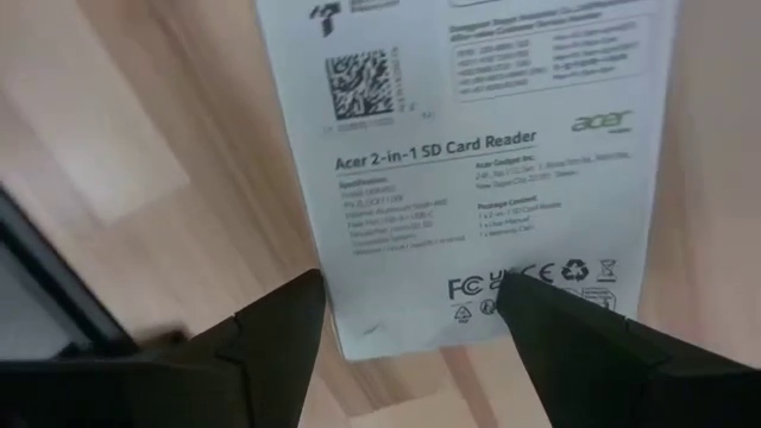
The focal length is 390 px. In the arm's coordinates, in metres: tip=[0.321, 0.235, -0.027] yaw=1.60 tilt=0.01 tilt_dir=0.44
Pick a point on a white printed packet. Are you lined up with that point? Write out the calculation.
White printed packet: at (473, 107)
Where the gripper would land: (419, 282)
Offset right in the picture ≈ 0.009 m
Offset up in the picture ≈ 0.049 m
Picture right, in the arm's axes = (cos(yaw), sin(yaw)) = (cos(1.60), sin(1.60)) = (-0.029, 1.000)
Picture up, in the arm's axes = (-sin(yaw), cos(yaw)) = (-1.000, -0.029)
Move = offset right × picture right + offset up × picture up = 0.009 × (-0.029, 1.000) + 0.049 × (-1.000, -0.029) = (-0.049, 0.008) m
Target = tip + move = (0.321, 0.235) + (-0.049, 0.008) = (0.272, 0.243) m
Distance to move = √((-0.049)² + 0.008²) = 0.050 m
Lined up (within 0.02 m)? 0.050 ≥ 0.02, so no
